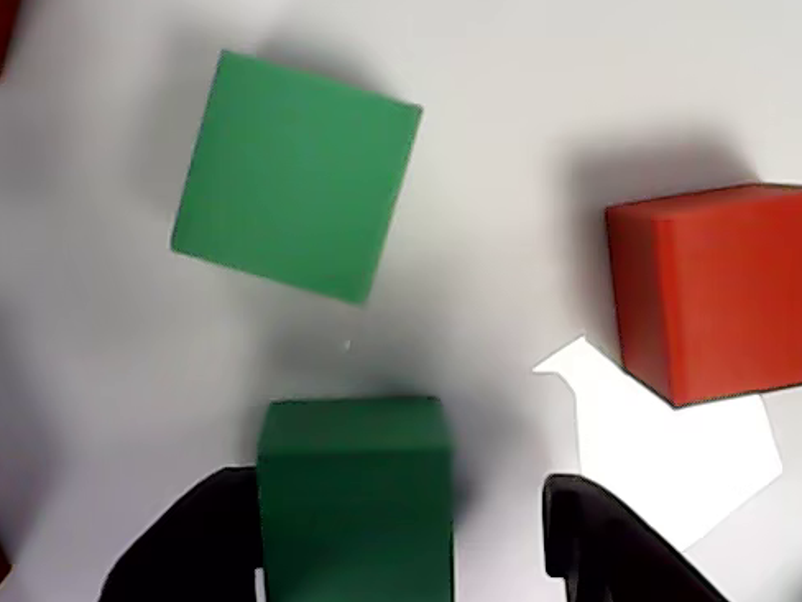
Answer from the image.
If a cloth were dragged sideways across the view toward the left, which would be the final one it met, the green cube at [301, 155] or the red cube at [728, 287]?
The green cube.
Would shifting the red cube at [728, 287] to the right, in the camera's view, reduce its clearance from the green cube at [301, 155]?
No.
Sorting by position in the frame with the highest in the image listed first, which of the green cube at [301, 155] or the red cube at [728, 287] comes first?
The green cube.
